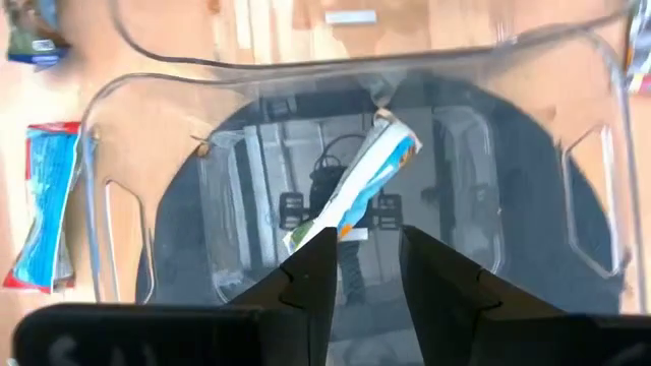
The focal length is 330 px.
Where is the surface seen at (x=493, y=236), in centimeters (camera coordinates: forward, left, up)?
(25.9, -13.1, -4.0)

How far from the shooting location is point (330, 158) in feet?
0.852

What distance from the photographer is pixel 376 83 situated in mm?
259

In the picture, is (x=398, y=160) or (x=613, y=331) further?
(x=398, y=160)

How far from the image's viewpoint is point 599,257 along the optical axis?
0.259 metres

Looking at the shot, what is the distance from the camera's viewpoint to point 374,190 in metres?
0.237

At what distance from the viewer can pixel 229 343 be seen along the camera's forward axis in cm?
3.6

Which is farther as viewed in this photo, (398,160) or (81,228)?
(81,228)

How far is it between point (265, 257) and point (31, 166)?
7.38 inches

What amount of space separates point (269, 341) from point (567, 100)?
30.6 centimetres

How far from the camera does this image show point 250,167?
10.28 inches

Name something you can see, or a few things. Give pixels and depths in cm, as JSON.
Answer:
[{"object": "silver-blue bar", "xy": [355, 183], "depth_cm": 22.5}]

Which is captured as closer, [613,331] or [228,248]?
[613,331]

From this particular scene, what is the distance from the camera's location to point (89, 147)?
0.866 ft

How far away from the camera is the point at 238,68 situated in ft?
0.858

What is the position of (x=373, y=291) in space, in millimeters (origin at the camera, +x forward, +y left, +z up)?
(260, -36, -83)

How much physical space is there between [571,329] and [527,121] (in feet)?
0.876
